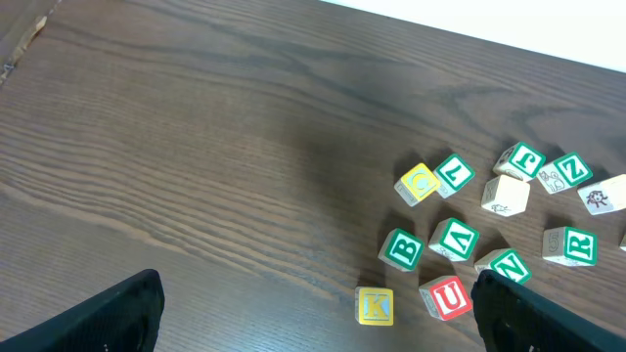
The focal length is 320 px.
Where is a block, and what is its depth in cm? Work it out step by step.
Position in the image: (507, 191)
Endpoints: (500, 214), (511, 177)
Apparent size = sqrt((511 - 500)^2 + (214 - 177)^2) = 39 px
Physical size: about 3.9 cm
Depth = focal length * physical size / apparent size = 320 * 3.9 / 39 = 32.0 cm
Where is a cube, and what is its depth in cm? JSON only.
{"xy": [444, 296], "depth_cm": 28.0}
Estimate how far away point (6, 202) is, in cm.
33.3
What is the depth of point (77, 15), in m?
0.407
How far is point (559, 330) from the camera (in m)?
0.062
